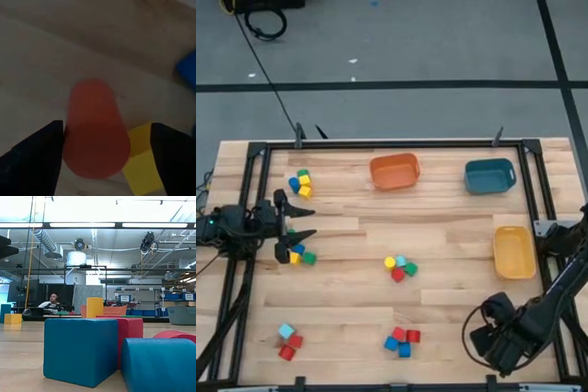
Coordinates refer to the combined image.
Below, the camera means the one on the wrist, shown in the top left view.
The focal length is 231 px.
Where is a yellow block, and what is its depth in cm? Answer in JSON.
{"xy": [143, 163], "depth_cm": 14.5}
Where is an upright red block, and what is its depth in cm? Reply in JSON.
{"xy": [95, 128], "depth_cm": 10.4}
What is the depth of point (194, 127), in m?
0.167
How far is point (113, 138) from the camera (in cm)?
10.6
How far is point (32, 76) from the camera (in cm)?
15.3
